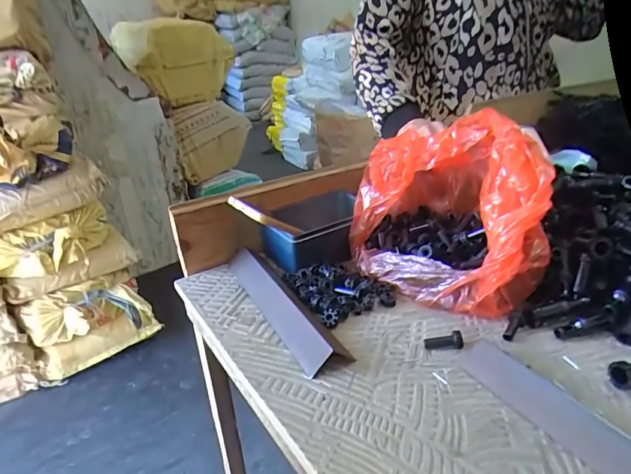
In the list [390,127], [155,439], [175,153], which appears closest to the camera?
[390,127]

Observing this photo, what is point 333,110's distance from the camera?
2850 mm

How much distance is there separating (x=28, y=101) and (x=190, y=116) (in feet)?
3.499

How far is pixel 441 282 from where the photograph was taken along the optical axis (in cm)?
48.7

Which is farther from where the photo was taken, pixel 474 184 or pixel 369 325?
pixel 474 184

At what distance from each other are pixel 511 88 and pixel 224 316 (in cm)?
75.5

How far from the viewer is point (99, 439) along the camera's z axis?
1.342m

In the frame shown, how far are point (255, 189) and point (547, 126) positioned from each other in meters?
0.685

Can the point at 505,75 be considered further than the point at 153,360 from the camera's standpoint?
No

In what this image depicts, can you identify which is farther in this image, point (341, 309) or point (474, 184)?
point (474, 184)

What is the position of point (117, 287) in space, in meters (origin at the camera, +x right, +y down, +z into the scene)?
(-0.751, 0.190, 1.632)

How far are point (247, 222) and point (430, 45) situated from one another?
0.581 m

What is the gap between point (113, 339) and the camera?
165.0cm

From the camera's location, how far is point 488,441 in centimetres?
34.1

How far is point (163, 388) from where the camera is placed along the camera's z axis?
151.6cm

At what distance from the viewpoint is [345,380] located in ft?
1.319

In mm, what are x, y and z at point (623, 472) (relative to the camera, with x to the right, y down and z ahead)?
(219, 168, 306)

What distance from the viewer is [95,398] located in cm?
150.9

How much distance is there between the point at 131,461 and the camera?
124.9 centimetres

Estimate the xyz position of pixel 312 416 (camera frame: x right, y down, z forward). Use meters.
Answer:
(-0.003, 0.152, 0.365)

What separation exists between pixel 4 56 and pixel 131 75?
709 mm

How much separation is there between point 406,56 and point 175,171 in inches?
63.74

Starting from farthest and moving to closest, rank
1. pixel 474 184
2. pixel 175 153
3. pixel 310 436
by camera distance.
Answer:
pixel 175 153 > pixel 474 184 > pixel 310 436
